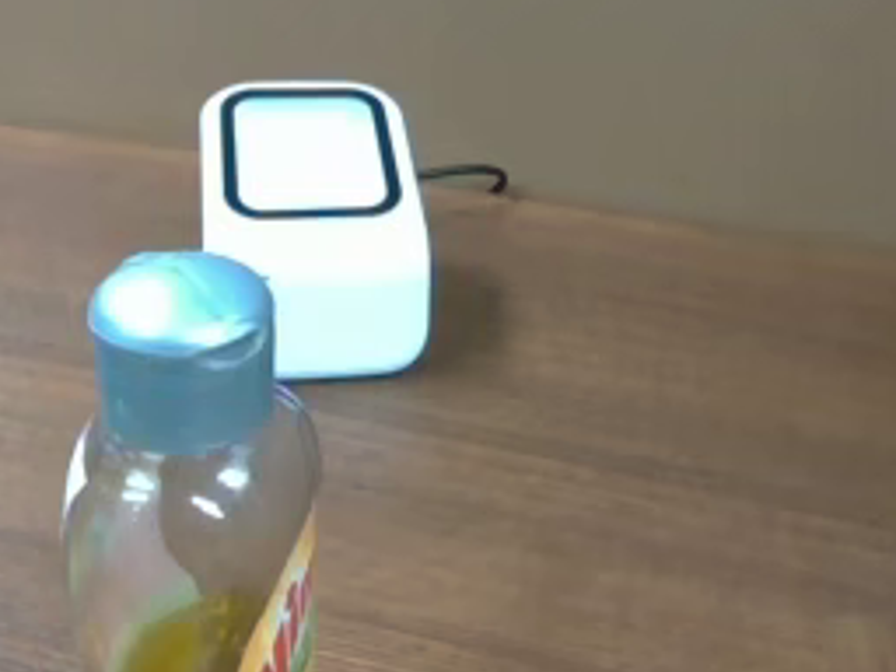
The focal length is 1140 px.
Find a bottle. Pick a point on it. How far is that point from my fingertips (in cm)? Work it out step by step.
Where the fingertips would meet: at (473, 659), depth ≈ 9.5 cm
Bottle: at (194, 505), depth ≈ 19.7 cm
Forward = object depth − fingertip depth = 19.7 − 9.5 = 10.2 cm
Right of the fingertips ≈ -4.9 cm
Down from the fingertips ≈ 1.1 cm
Straight-line distance = √(forward² + right² + down²) = √(10.2² + (-4.9)² + 1.1²) = 11.4 cm
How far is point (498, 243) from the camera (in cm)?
58.7
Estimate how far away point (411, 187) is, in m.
0.478
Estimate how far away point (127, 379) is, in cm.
18.8
